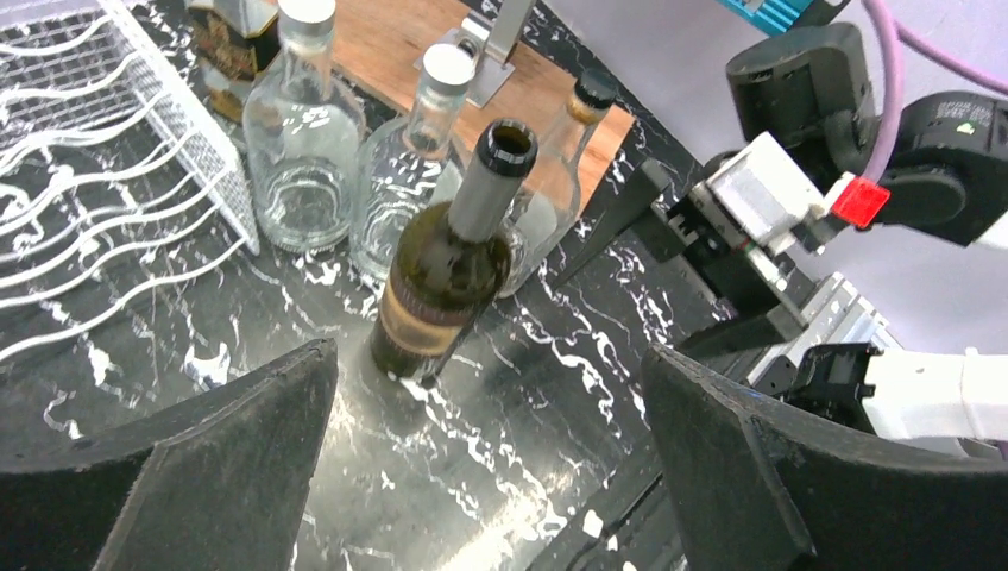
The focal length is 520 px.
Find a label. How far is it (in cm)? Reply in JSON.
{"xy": [421, 327], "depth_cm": 35.5}
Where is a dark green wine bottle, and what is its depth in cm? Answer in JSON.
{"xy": [449, 270], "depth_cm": 30.8}
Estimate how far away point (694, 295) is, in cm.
62.6
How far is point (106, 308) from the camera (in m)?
0.42
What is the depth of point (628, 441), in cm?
51.4
